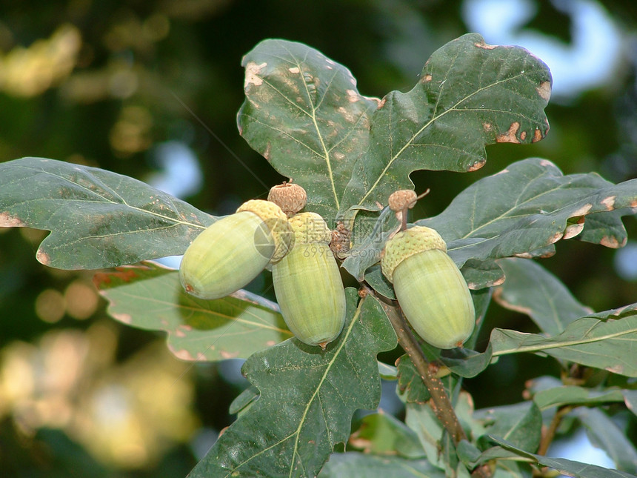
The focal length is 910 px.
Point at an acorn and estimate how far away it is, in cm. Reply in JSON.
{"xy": [310, 284], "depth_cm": 21.0}
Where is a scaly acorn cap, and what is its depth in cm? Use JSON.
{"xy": [409, 247], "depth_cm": 21.5}
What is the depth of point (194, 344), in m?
0.285
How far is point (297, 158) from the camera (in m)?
0.244
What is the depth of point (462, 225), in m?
0.249
